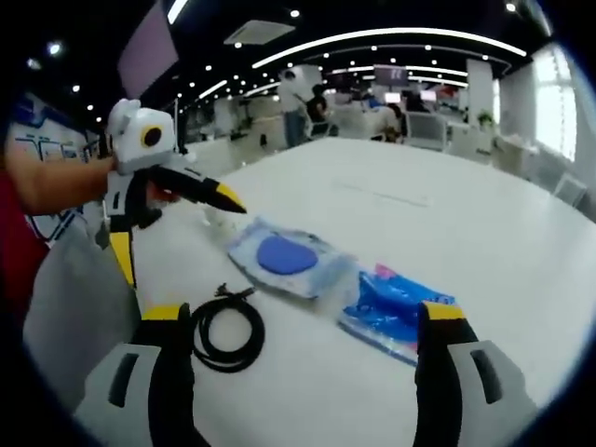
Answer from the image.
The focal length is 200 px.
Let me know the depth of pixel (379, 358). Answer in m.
0.163 m

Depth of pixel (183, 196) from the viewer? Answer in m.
0.222 m

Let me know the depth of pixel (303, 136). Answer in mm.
3441 mm

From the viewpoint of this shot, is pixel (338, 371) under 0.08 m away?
No

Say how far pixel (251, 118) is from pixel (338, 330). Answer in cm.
561.3 cm

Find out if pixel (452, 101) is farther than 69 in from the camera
Yes

